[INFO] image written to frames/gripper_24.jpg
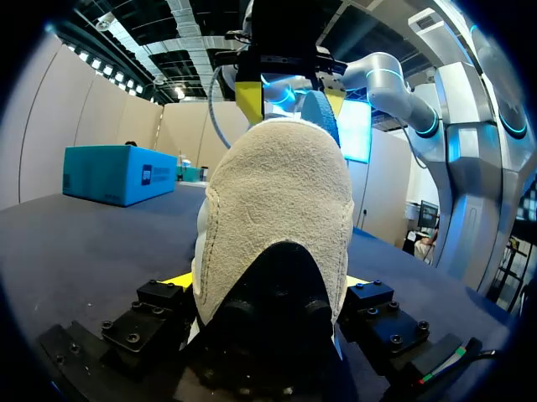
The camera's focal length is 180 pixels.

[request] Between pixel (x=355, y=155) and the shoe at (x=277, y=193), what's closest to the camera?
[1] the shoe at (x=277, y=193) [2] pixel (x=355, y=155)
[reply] 1
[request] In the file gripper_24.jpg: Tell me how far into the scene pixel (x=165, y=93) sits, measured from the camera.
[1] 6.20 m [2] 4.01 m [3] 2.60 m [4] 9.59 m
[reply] 2
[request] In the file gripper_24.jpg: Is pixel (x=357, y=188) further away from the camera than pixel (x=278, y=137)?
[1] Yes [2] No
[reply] 1
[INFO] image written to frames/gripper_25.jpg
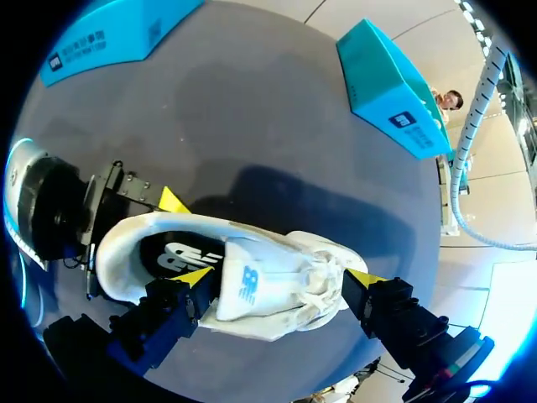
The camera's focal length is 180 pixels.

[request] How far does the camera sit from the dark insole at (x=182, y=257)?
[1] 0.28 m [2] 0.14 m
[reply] 2
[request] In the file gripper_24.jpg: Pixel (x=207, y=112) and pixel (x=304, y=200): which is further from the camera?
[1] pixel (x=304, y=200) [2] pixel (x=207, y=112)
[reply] 2
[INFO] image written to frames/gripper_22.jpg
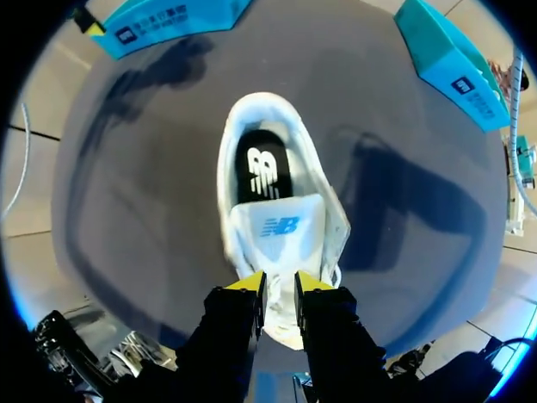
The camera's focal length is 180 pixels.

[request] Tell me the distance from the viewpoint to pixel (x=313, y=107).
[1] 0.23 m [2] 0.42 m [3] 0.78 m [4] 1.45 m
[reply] 1
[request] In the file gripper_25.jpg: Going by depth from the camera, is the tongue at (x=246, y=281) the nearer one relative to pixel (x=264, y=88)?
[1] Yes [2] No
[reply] 1
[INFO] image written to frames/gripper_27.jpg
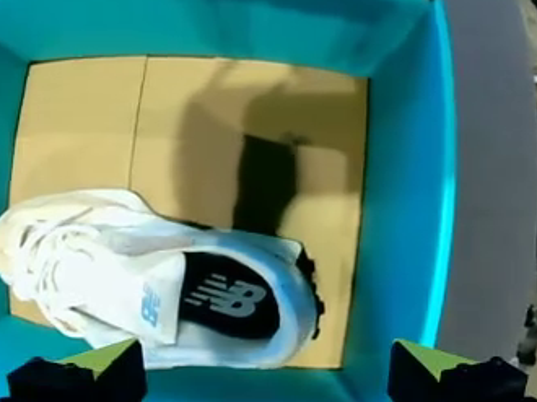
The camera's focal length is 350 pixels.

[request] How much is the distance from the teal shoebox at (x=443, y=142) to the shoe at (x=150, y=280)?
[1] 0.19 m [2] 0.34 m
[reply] 1
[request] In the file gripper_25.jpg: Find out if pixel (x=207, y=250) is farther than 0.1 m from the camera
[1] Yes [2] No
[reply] 1
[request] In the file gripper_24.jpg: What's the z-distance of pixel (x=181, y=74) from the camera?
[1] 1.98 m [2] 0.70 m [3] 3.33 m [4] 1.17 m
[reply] 3
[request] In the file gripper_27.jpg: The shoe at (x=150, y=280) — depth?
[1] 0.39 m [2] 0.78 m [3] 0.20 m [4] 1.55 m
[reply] 3
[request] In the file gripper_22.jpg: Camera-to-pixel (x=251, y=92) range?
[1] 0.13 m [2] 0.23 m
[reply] 2
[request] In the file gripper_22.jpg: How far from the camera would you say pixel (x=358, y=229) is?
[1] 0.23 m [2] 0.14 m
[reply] 1
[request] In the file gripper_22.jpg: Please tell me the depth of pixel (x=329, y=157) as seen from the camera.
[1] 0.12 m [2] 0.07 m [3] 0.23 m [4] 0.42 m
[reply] 3
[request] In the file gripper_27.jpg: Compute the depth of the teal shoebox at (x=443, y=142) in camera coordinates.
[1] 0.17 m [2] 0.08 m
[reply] 1
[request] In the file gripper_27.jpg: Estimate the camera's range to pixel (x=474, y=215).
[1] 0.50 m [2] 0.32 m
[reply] 2
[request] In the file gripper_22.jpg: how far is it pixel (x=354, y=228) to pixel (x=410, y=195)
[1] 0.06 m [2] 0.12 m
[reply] 2
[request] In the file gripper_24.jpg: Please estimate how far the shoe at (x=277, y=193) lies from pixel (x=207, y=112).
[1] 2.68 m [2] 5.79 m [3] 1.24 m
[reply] 1
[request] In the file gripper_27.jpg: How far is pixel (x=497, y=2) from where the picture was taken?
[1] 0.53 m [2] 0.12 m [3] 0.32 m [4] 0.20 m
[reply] 3
